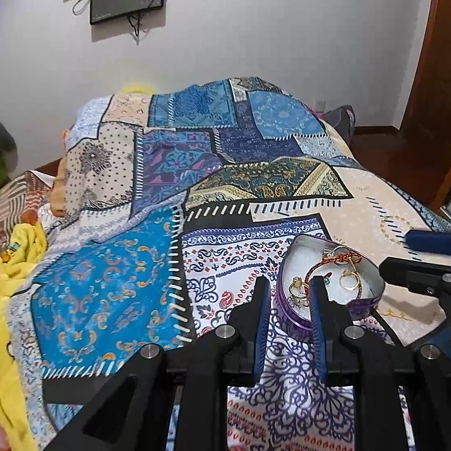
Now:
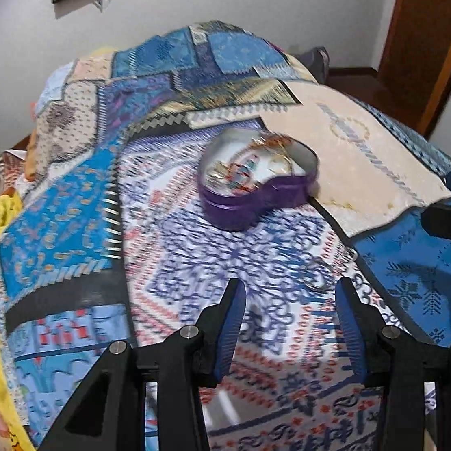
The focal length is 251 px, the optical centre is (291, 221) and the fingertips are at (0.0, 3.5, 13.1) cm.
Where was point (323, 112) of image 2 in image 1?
[373, 208]
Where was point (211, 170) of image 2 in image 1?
[292, 287]
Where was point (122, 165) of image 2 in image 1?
[186, 258]
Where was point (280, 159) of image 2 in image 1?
[350, 275]
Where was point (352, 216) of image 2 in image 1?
[406, 326]
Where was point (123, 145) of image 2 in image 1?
[180, 228]
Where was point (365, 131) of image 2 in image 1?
[410, 229]
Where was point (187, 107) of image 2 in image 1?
[246, 195]
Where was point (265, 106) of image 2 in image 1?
[321, 200]
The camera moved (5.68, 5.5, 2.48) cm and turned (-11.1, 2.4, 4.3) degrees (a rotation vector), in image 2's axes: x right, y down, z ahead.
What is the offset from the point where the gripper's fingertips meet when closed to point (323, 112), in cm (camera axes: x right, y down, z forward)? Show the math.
In image 1: (373, 208)
Lens distortion: too large to triangulate
Estimated depth: about 32.0 cm
Right of the camera: about 4.5 cm
Down from the camera: about -15.1 cm
From the fingertips = (right, down, depth) - fingertips = (4.5, -15.1, 32.0) - (0.0, 3.5, 13.1) = (4.5, -18.6, 18.9) cm
If I closed now, would that point be between the fingertips? no
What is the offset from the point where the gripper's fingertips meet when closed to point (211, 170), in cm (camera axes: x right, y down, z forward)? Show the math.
In image 1: (292, 287)
Lens distortion: small
With the camera's turn undone = (292, 287) rotated by (11.1, -2.4, -4.3) degrees = (285, 237)
Shift in x = 285 - 211 = 74 px
Pixels from centre = 285 - 291 = -6 px
Depth = (focal length * move right - pixels from centre * move ahead) / shift = (251 * 5.68 - (-6) * 2.48) / 74 = (1425.68 - (-14.88)) / 74 = 1440.56 / 74 = 19.5 cm
Right of the camera: about -6.5 cm
Down from the camera: about -4.2 cm
From the fingertips = (right, down, depth) - fingertips = (-6.5, -4.2, 19.5) - (0.0, 3.5, 13.1) = (-6.5, -7.7, 6.4) cm
If I closed now, would that point be between the fingertips? no
